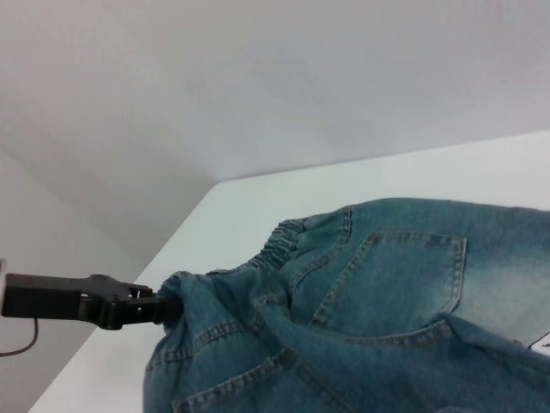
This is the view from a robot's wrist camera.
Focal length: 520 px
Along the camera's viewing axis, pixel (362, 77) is 54 centimetres out.
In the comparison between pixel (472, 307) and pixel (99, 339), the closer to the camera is pixel (472, 307).
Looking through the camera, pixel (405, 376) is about 34 centimetres away.
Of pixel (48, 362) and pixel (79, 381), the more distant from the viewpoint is pixel (48, 362).
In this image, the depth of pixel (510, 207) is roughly 42 centimetres.
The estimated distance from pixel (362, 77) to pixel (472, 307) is 27 centimetres.
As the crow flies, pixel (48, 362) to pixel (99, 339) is 47 centimetres.
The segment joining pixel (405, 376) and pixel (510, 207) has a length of 17 centimetres.
